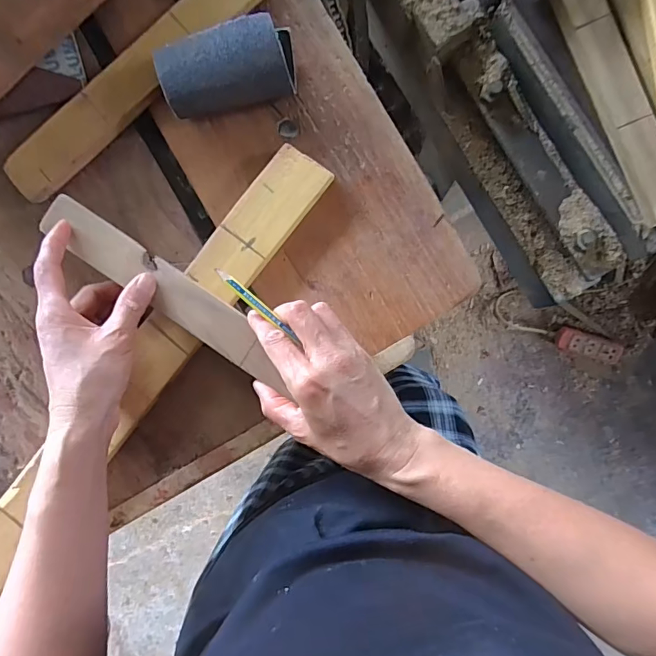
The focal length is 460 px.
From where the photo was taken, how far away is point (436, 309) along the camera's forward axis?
39.1cm

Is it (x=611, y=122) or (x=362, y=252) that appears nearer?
(x=362, y=252)

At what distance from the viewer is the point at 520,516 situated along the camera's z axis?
294 millimetres

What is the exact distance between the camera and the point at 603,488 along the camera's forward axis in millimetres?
1186

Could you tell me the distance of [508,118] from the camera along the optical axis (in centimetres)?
50.8

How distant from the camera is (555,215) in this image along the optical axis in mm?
507

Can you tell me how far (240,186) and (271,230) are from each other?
5.4 cm

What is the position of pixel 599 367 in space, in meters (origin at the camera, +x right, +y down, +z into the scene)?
(0.687, 0.101, 1.182)

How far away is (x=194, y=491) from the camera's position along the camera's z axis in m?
1.24

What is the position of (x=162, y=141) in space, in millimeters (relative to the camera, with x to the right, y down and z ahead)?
(-149, -168, 414)

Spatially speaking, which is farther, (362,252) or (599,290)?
(599,290)

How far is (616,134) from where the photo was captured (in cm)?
43.8

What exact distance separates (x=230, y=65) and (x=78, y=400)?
275mm

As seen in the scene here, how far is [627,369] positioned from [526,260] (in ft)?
2.91

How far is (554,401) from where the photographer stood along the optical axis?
1198 mm

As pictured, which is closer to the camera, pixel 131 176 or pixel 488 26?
pixel 131 176

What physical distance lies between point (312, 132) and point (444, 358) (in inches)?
35.84

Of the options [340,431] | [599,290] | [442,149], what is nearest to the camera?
[340,431]

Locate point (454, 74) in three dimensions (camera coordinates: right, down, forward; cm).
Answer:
(14.0, -28.1, 51.6)

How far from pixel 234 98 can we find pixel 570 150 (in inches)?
13.39

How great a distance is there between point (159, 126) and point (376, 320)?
25.6 centimetres

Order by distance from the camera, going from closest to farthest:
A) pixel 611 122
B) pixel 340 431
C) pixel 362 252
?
pixel 340 431 < pixel 362 252 < pixel 611 122

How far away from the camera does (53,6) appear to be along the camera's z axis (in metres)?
0.37
